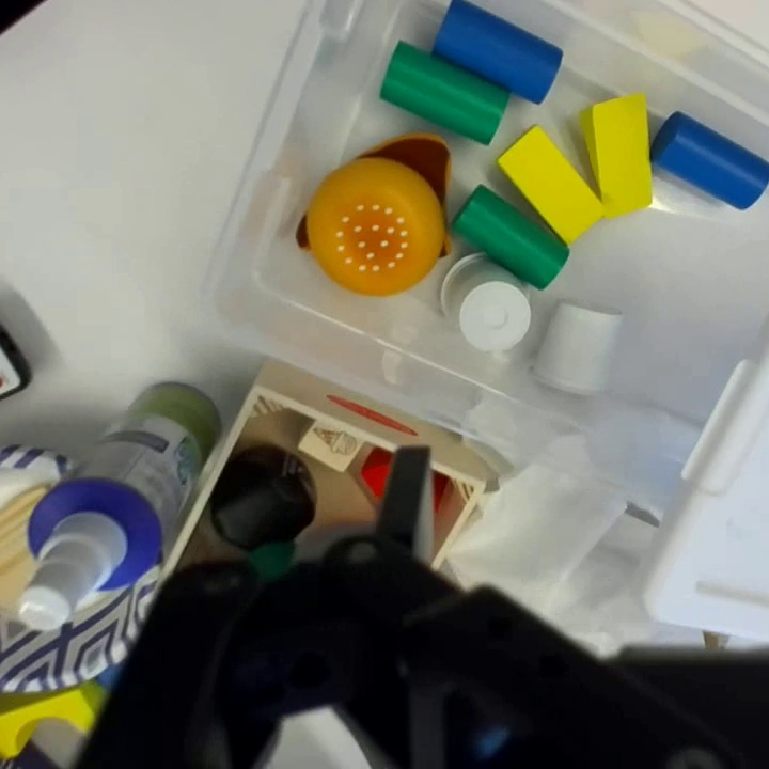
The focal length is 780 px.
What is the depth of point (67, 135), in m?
0.395
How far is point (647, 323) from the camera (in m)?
0.468
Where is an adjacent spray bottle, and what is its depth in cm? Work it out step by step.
Location: (105, 524)
Endpoints: (73, 470), (160, 552)
Size in pixels = √((160 − 73)² + (552 − 470)²) = 120 px
Physical size ≈ 4.8 cm
Depth = focal length × physical size / size in pixels = 780 × 4.8 / 120 = 31.2 cm
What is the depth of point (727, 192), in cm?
42.4
